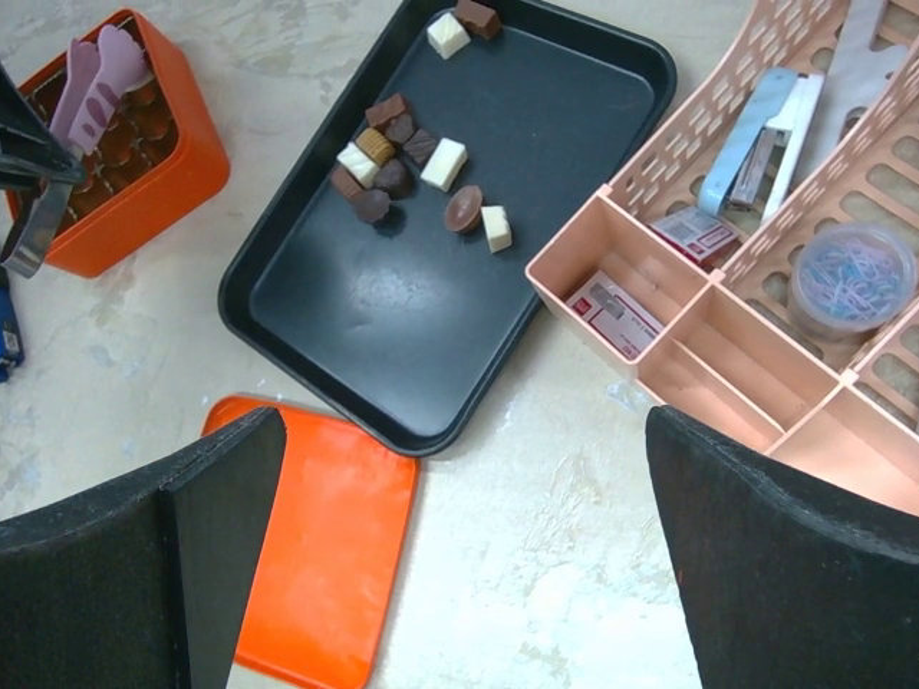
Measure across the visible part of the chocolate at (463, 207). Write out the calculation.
Actual span ≈ 3.5 cm
Opposite edges: (463, 187), (463, 233)
Span in the image = 233 - 187 = 46 px
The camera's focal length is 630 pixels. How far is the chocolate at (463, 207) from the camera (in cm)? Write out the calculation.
Depth = focal length × actual span / span in the image = 630 × 3.5 / 46 = 47.9 cm
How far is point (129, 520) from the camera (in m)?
0.083
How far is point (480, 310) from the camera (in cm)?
45.8
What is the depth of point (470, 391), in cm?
44.6
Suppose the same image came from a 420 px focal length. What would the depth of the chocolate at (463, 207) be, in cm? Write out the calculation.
Depth = focal length × actual span / span in the image = 420 × 3.5 / 46 = 32.0 cm
